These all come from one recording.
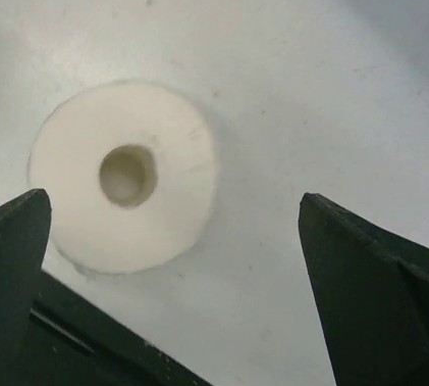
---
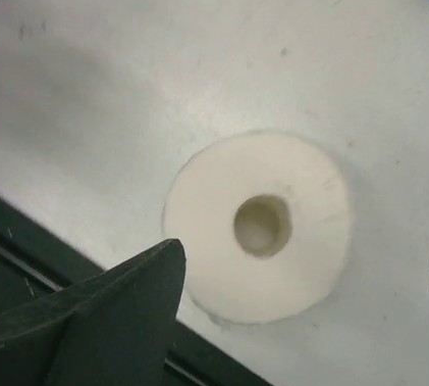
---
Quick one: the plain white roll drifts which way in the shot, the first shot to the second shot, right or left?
right
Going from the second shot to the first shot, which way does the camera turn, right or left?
right
